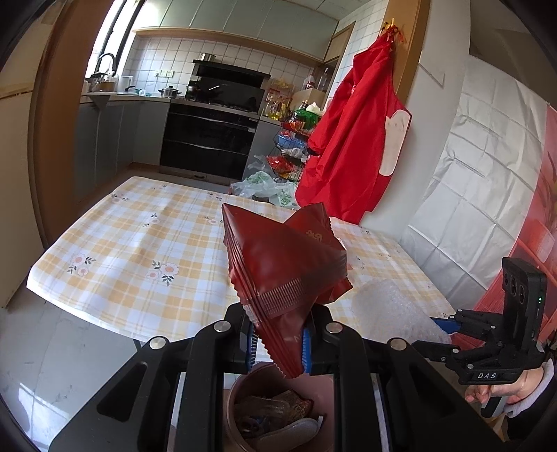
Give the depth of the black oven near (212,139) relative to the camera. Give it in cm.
186.1
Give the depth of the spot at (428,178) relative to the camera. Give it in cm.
82.9
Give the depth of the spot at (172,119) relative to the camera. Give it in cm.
166.5
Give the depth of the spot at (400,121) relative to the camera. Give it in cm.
63.4
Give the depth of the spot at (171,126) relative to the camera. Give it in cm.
169.9
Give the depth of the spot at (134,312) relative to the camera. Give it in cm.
27.0
